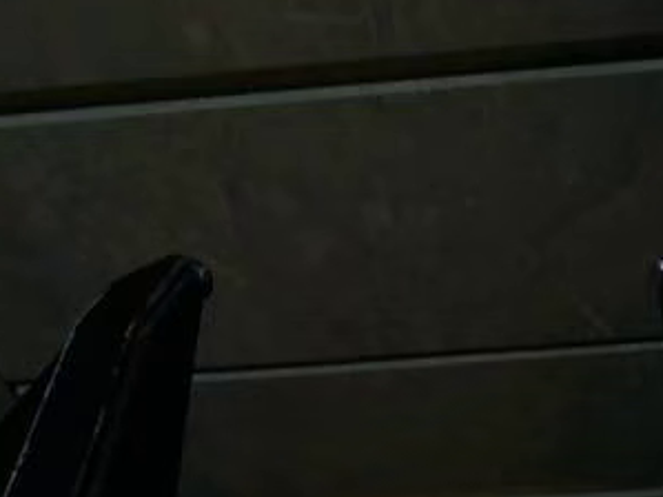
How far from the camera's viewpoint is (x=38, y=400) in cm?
8.0

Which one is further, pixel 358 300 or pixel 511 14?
pixel 358 300

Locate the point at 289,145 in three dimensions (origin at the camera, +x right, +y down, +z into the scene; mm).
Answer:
(-18, -45, 392)

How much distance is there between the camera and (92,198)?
0.420m

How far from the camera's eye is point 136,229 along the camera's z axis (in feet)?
1.450

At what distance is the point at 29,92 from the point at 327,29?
12.5 centimetres

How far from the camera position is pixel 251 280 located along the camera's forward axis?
1.573ft

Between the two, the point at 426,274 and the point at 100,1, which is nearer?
the point at 100,1

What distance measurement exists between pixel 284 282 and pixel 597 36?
0.215 m

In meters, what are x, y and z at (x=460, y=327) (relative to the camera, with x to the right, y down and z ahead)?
(0.075, 0.045, 0.524)

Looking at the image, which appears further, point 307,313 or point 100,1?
point 307,313

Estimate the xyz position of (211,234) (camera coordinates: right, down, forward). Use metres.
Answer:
(-0.058, -0.008, 0.445)

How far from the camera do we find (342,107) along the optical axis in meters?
0.372

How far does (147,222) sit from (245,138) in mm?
80

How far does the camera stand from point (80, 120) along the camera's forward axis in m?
0.377

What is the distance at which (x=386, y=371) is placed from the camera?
22.40 inches

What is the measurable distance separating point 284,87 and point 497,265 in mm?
166

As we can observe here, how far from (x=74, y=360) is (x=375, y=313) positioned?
42.9 cm

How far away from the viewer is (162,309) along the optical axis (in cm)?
9.2

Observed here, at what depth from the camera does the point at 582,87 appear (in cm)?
36.3

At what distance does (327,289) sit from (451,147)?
0.128m
